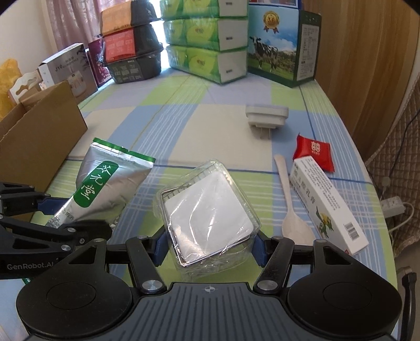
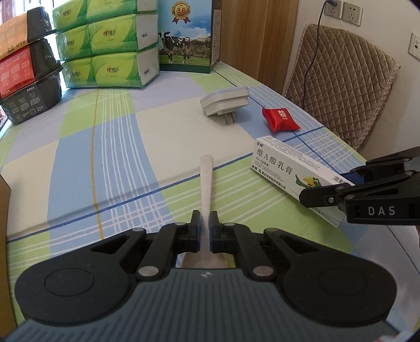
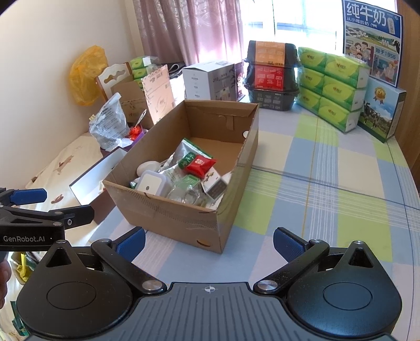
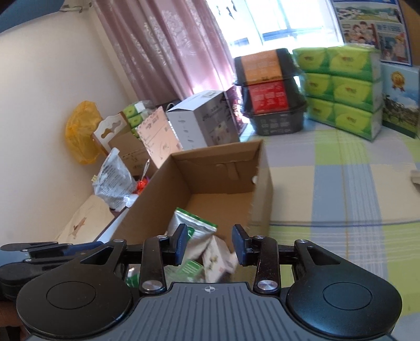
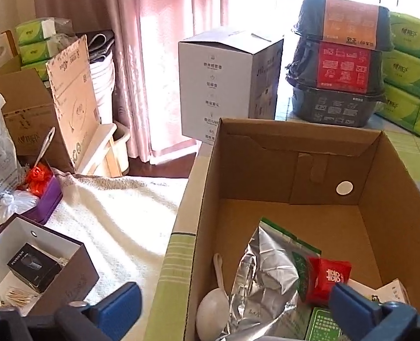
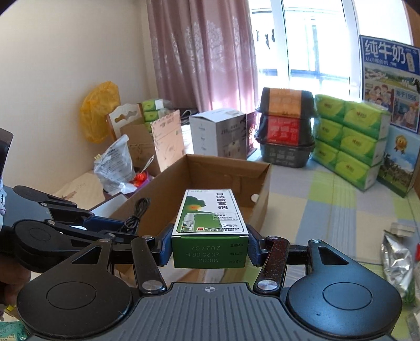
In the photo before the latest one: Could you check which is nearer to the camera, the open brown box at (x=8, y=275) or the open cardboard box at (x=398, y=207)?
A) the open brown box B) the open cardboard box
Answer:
B
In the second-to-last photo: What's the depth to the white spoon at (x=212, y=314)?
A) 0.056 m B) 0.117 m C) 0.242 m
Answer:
C
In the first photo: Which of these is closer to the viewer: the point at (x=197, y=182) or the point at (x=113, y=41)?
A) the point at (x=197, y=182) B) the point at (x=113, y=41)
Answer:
A
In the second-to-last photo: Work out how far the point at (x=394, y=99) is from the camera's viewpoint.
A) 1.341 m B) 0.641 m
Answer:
B
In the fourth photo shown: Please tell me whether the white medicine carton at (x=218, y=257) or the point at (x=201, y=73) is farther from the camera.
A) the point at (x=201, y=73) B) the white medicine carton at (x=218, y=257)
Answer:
A
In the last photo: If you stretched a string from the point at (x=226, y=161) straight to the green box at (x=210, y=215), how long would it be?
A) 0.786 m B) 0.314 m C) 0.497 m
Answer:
B
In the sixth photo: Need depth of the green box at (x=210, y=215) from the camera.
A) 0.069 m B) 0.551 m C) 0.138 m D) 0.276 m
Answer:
C
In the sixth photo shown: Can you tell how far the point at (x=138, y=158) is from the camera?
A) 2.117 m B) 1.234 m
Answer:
B
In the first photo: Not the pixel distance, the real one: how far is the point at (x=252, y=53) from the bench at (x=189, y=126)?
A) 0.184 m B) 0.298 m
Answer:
B
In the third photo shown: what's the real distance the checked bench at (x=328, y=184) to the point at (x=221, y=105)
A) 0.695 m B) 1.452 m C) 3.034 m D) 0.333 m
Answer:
D
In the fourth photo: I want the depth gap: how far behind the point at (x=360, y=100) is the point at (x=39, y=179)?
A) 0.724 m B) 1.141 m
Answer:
A
